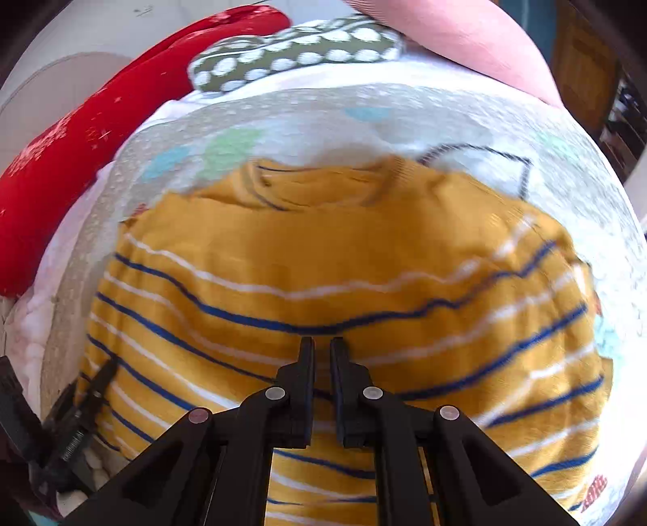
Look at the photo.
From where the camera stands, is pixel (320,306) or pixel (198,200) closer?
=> Pixel (320,306).
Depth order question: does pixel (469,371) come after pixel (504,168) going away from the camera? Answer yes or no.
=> No.
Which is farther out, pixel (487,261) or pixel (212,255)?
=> Pixel (212,255).
